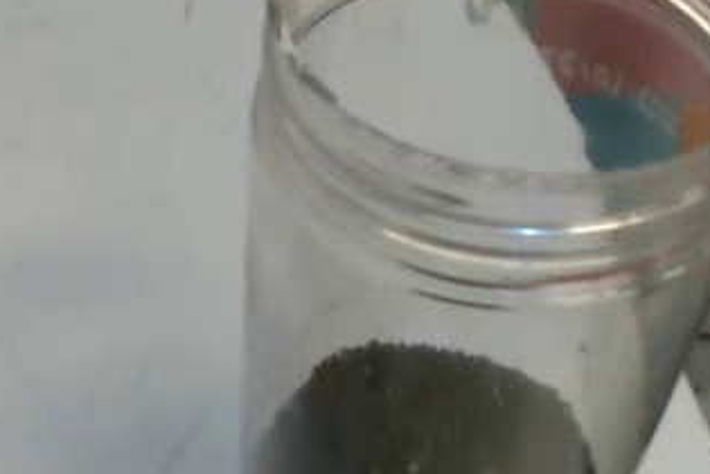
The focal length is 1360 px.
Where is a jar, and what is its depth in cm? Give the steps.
Location: (530, 62)
Endpoints: (246, 274), (665, 399)
Span in pixels = √((665 − 246)² + (399 − 274)²) = 437 px
Physical span ≈ 5.9 cm
Depth = focal length × physical span ÷ span in pixels = 1360 × 5.9 ÷ 437 = 18.4 cm
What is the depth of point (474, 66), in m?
0.185
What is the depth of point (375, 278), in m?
0.160
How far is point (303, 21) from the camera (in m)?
0.169
